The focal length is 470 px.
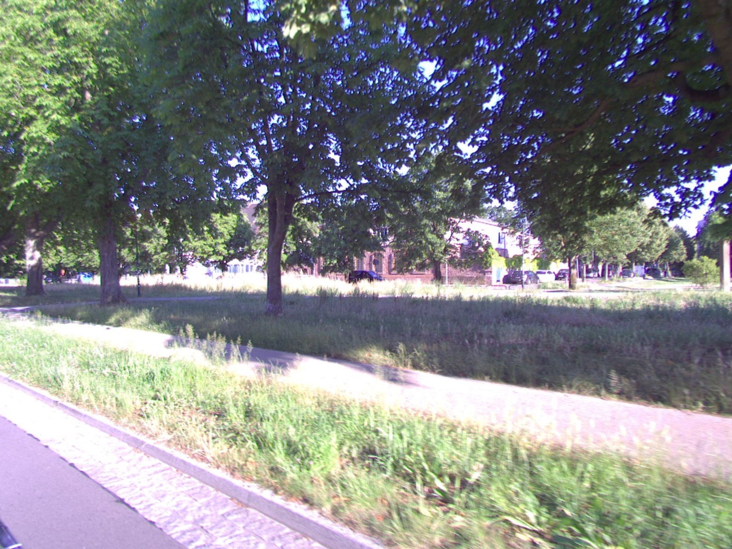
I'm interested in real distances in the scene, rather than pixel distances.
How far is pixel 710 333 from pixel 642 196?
14.0 ft

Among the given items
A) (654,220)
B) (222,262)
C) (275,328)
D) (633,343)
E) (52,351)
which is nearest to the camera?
(633,343)

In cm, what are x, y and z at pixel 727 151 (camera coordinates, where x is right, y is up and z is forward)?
(566, 188, 762)

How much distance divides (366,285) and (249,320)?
16556mm

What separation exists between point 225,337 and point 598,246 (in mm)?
29289

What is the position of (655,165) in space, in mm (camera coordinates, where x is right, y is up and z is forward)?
(5154, 1886, 8623)

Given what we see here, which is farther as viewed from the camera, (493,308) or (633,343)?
(493,308)

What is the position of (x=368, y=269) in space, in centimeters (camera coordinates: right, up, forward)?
(34, 64, 5915)

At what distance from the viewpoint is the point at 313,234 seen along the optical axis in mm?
14518

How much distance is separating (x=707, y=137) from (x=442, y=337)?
4.95 meters

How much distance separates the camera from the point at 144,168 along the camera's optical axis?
15536 millimetres

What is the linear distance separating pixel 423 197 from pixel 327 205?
8.49 feet

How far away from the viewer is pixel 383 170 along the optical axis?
38.3 feet

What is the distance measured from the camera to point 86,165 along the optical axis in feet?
51.6

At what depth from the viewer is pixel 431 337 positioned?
28.2ft

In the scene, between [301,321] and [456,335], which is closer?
[456,335]

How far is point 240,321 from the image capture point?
1158 cm

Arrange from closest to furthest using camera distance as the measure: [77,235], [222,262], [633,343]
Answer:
[633,343] < [77,235] < [222,262]

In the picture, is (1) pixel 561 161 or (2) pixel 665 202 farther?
(2) pixel 665 202

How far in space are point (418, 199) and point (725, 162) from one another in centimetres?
728

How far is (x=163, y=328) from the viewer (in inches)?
451

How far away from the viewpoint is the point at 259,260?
4783 cm

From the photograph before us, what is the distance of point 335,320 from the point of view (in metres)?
11.2
